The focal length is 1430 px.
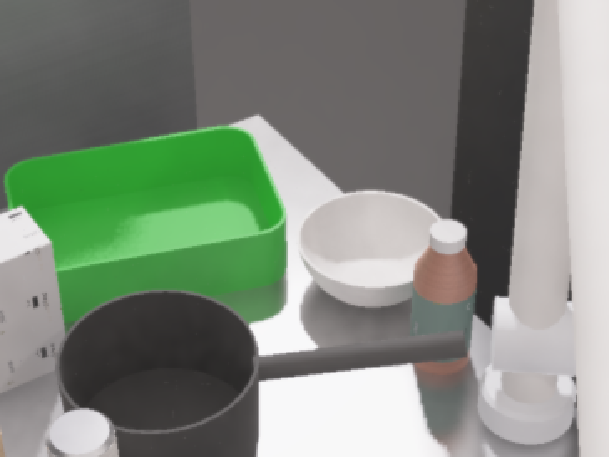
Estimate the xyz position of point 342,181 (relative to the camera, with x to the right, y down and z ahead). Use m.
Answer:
(0.073, -0.092, 2.831)

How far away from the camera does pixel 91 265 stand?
1.31 m

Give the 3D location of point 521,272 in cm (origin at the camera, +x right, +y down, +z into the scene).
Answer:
(17.2, 3.5, 116.2)

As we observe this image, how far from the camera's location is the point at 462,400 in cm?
127.2

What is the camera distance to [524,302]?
1.17m

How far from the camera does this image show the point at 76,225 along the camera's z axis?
1.46 m

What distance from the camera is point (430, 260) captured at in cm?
123.4

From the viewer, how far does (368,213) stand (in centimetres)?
142.0

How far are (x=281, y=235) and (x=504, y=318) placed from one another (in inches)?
10.65

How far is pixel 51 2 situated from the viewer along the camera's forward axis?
5.228ft

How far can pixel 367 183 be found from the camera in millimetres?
2826
